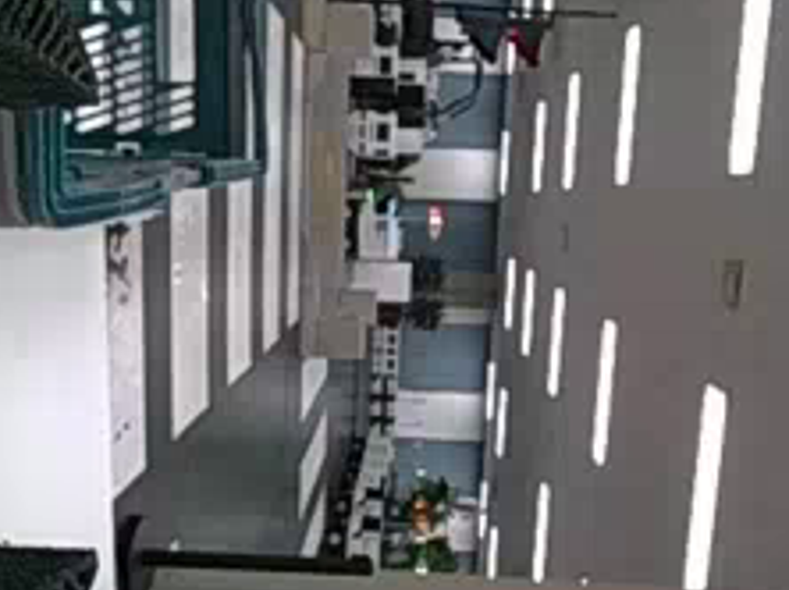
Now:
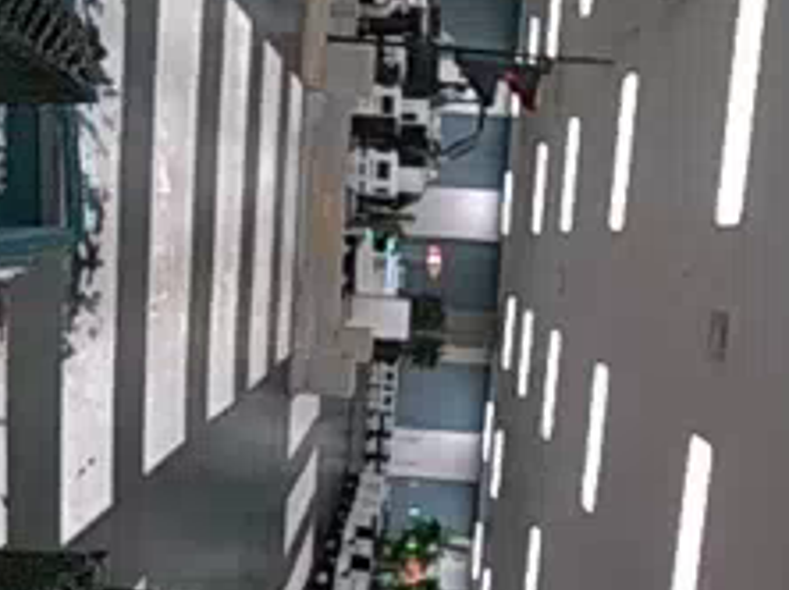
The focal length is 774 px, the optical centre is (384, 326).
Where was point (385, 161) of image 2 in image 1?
[384, 123]
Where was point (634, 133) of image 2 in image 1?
[639, 87]
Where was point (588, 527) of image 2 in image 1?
[598, 481]
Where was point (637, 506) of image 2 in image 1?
[650, 457]
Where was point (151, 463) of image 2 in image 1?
[179, 428]
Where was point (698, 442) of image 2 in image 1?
[713, 393]
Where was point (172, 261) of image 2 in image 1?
[190, 227]
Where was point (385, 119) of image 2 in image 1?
[383, 79]
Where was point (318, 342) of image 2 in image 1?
[324, 307]
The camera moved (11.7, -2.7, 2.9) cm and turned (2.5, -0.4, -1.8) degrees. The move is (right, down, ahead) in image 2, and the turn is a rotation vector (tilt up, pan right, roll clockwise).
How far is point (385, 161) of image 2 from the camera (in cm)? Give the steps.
Same point in image 1: (384, 123)
Lens distortion: small
Without the rotation = (384, 123) rotated by (-2.5, 0.4, 1.8) degrees = (395, 159)
Disparity in x = 395 - 385 = 10 px
Pixels from centre = 395 - 384 = 11 px
Depth = (focal length × move right - pixels from centre × move ahead) / disparity = (774 × 11.7 - 11 × 2.9) / 10 = (9055.8 - 31.9) / 10 = 9023.9 / 10 = 902.4 cm
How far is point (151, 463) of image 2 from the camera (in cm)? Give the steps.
Same point in image 1: (179, 428)
Lens distortion: small
Without the rotation = (179, 428) rotated by (-2.5, 0.4, 1.8) degrees = (180, 456)
Disparity in x = 180 - 151 = 29 px
Pixels from centre = 180 - 384 = -204 px
Depth = (focal length × move right - pixels from centre × move ahead) / disparity = (774 × 11.7 - (-204) × 2.9) / 29 = (9055.8 - (-591.6)) / 29 = 9647.4 / 29 = 332.7 cm
